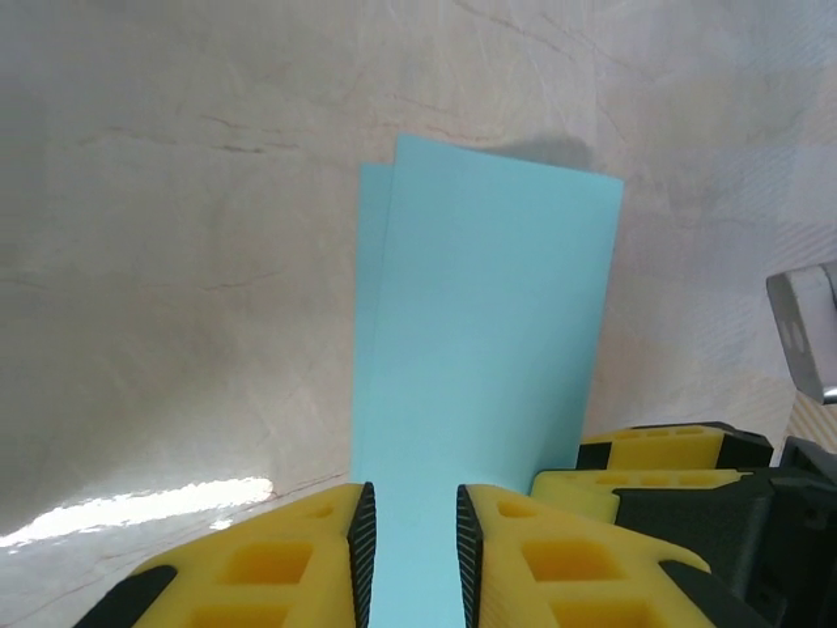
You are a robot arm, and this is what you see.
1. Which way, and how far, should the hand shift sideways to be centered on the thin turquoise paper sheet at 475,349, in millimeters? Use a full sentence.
The left/right gap between the gripper fingers and the thin turquoise paper sheet at 475,349 measures 19 millimeters right.
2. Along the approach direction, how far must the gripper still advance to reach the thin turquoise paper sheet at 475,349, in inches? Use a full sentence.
In the pointing direction, the distance still to close between the jaws and the thin turquoise paper sheet at 475,349 is 2.8 inches.
